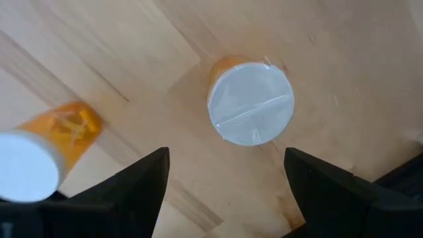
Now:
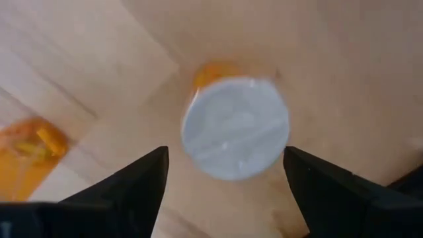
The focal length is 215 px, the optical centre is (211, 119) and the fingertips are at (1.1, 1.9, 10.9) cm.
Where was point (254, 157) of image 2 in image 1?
[265, 127]
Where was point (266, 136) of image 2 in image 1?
[275, 109]
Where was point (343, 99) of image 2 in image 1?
[342, 91]
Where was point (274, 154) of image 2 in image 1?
[280, 127]
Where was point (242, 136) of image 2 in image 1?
[256, 108]
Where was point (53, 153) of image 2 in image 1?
[91, 132]
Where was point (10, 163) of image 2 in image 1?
[57, 138]
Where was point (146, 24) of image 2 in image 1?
[174, 22]
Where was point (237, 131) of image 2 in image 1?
[253, 103]
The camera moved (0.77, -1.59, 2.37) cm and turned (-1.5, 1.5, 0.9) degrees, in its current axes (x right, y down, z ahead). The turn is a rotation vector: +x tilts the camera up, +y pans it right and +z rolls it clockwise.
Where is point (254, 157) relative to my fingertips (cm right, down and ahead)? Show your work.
Match in image 1: (265, 127)
Lens distortion: small
With the camera's turn undone = (265, 127) rotated by (1.5, -1.5, -0.9) degrees = (259, 121)
Parallax in y = 121 − 157 = -36 px
Pixels from centre = 121 − 119 = 2 px
Depth = (focal length × move down − pixels from centre × move ahead) / parallax = (215 × (-1.59) − 2 × 2.37) / (-36) = (-341.85 − 4.74) / (-36) = -346.59 / (-36) = 9.6 cm
Right of the camera = (x − centre x) × depth / focal length = (254 − 211) × 9.6 / 215 = 1.9 cm
Down from the camera = (y − centre y) × depth / focal length = (157 − 119) × 9.6 / 215 = 1.7 cm
From the fingertips = (right, down, depth) − fingertips = (1.9, 1.7, 9.6) − (1.1, 1.9, 10.9) = (0.8, -0.2, -1.3) cm
Is that point where the fingertips would close? yes
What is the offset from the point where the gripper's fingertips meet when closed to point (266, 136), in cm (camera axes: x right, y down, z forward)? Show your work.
Match in image 1: (275, 109)
Lens distortion: small
With the camera's turn undone = (275, 109) rotated by (1.5, -1.5, -0.9) degrees = (269, 102)
Parallax in y = 102 − 136 = -34 px
Pixels from centre = 102 − 119 = -17 px
Depth = (focal length × move down − pixels from centre × move ahead) / parallax = (215 × (-1.59) − (-17) × 2.37) / (-34) = (-341.85 − (-40.29)) / (-34) = -301.56 / (-34) = 8.9 cm
Right of the camera = (x − centre x) × depth / focal length = (266 − 211) × 8.9 / 215 = 2.3 cm
Down from the camera = (y − centre y) × depth / focal length = (136 − 119) × 8.9 / 215 = 0.7 cm
From the fingertips = (right, down, depth) − fingertips = (2.3, 0.7, 8.9) − (1.1, 1.9, 10.9) = (1.2, -1.2, -2.0) cm
Is that point where the fingertips would close? maybe
